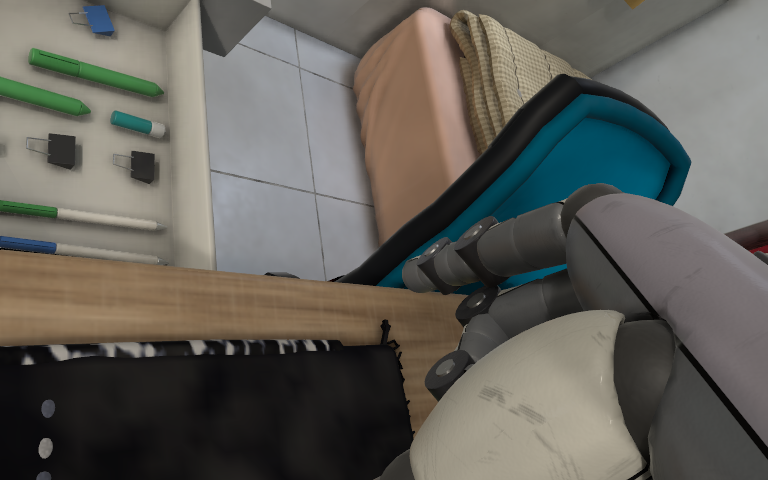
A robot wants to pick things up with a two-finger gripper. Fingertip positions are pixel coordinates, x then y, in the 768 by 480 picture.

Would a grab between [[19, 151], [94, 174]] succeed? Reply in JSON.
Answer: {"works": true}

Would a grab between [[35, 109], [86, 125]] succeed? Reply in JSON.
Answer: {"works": false, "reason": "misses"}

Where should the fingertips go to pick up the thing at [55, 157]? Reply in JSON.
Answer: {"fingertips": [[32, 146], [85, 158]]}

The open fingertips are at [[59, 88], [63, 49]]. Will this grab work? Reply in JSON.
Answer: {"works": true}

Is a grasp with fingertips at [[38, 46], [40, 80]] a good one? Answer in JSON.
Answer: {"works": false, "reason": "off_balance"}

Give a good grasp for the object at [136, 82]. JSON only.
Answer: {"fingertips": [[98, 63], [99, 95]]}

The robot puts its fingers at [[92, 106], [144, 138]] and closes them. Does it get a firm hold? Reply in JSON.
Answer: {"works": false, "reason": "finger_hits_object"}

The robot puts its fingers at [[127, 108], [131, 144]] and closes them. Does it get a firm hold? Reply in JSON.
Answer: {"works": true}

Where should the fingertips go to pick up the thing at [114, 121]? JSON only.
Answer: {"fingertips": [[135, 143], [136, 112]]}

